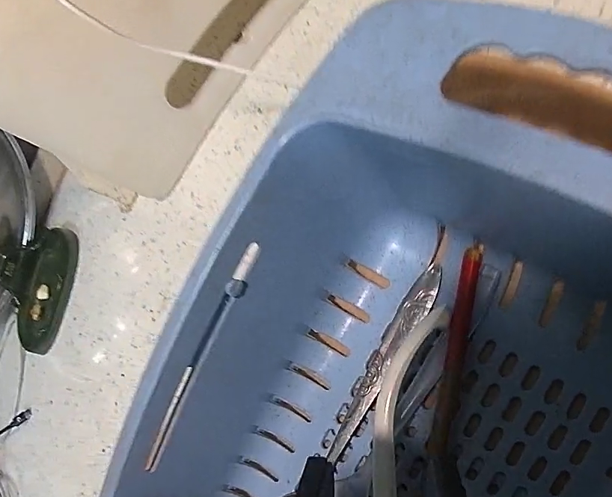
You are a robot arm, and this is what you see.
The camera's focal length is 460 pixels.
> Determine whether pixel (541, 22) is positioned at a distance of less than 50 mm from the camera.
Nope.
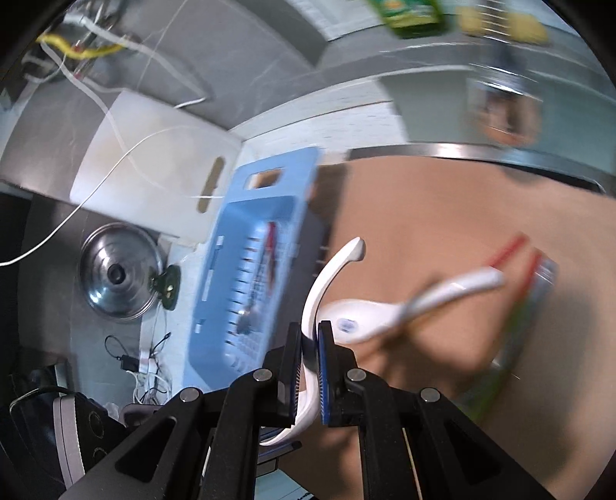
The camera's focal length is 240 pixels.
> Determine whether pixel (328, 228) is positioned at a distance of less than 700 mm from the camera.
Yep.
